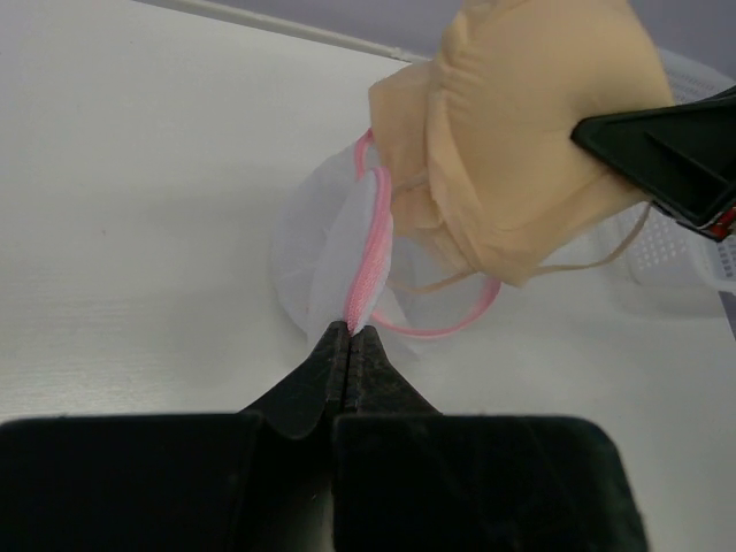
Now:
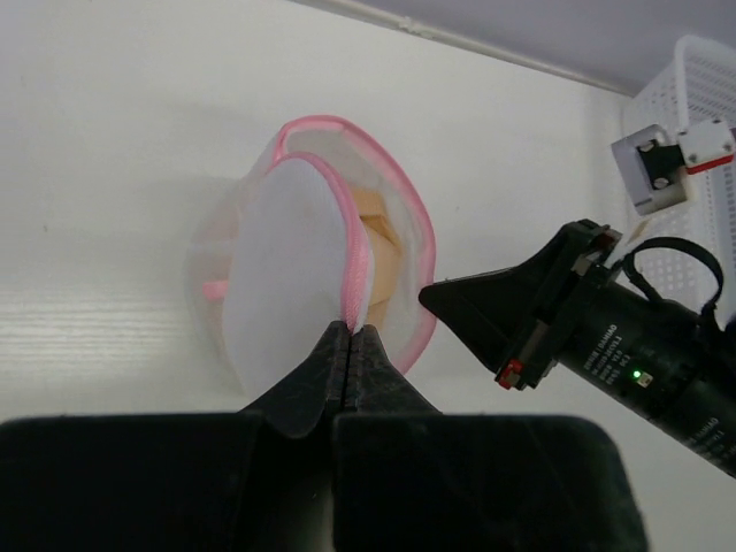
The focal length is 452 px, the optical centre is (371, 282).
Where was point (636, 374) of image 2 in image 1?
moved
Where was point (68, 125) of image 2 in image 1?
[120, 142]
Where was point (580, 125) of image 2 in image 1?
hidden
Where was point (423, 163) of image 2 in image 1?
hidden
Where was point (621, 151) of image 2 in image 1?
moved
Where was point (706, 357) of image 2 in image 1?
moved
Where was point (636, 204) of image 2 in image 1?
moved
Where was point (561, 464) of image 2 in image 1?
on the gripper
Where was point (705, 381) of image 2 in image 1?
moved
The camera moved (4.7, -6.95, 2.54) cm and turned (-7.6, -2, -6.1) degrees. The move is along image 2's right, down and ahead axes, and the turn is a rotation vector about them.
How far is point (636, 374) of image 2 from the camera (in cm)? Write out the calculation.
Same point in image 1: it moved, so can't triangulate
Depth: about 22.2 cm
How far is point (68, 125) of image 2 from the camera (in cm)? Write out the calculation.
Same point in image 1: (120, 142)
Lens distortion: small
Corrected for the turn = (120, 142) rotated by (7.6, 2, 6.1) degrees = (147, 50)
Parallax in x = 147 - 68 = 79 px
Pixels from centre = 147 - 371 = -224 px
Depth = (focal length * move right - pixels from centre * move ahead) / parallax = (452 * 4.7 - (-224) * 2.54) / 79 = (2124.4 - (-568.96)) / 79 = 2693.36 / 79 = 34.1 cm
